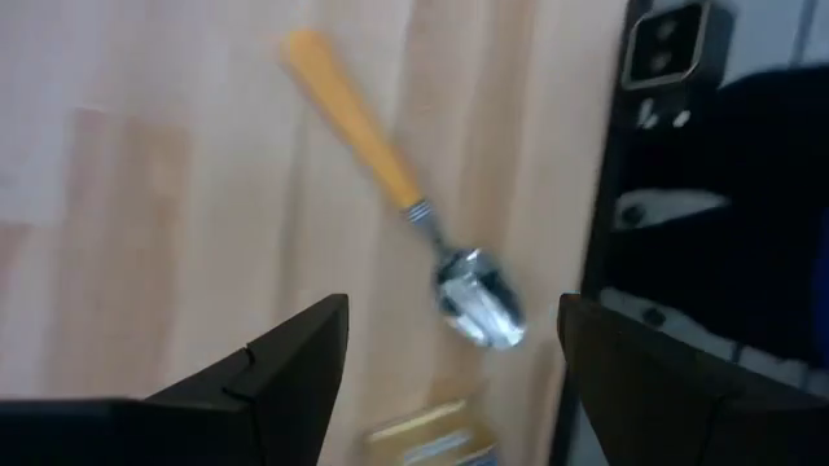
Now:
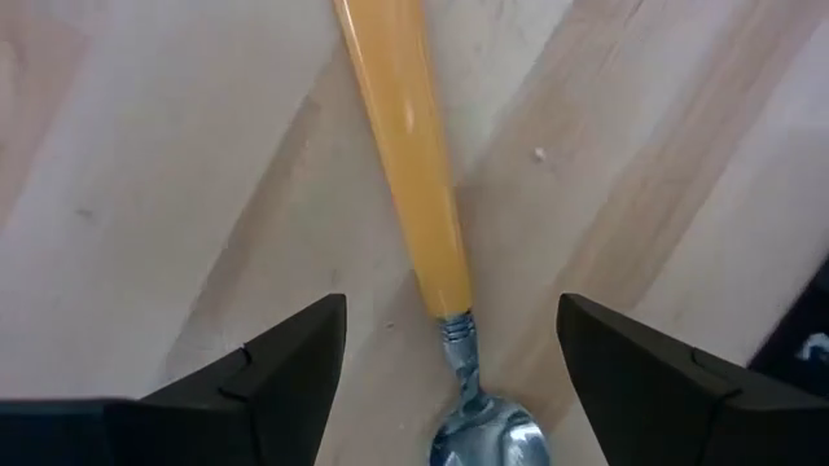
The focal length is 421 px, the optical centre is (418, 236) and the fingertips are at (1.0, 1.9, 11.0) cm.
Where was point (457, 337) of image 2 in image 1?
[421, 217]
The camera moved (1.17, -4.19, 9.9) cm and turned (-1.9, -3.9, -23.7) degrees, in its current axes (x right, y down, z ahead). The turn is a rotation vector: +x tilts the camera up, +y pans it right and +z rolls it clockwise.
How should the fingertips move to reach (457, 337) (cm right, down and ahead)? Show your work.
In image 1: (421, 217)
Lens distortion: small
With the camera's turn undone = (421, 217) rotated by (1.9, 3.9, 23.7) degrees = (459, 212)
Disparity in y = 212 − 337 = -125 px
Pixels from centre = 212 − 236 = -24 px
Depth = (focal length × move down − pixels from centre × move ahead) / disparity = (421 × (-4.19) − (-24) × 9.9) / (-125) = (-1763.99 − (-237.6)) / (-125) = -1526.39 / (-125) = 12.2 cm
Right of the camera = (x − centre x) × depth / focal length = (457 − 418) × 12.2 / 421 = 1.1 cm
Down from the camera = (y − centre y) × depth / focal length = (337 − 236) × 12.2 / 421 = 2.9 cm
Offset = (right, down, depth) − fingertips = (1.1, 2.9, 12.2) − (1.0, 1.9, 11.0) = (0.1, 1.0, 1.2) cm
Between the fingers? maybe
